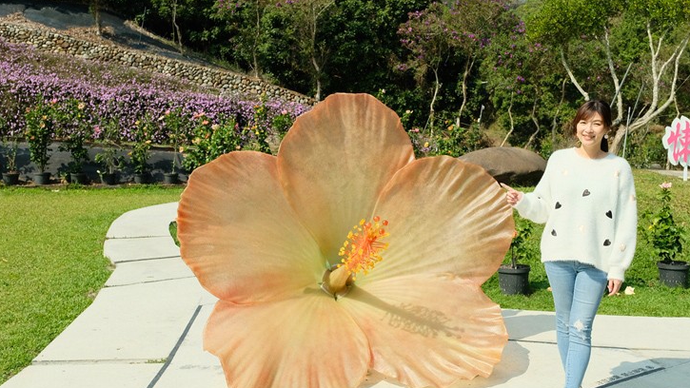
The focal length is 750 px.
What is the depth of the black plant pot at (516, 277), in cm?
535.5
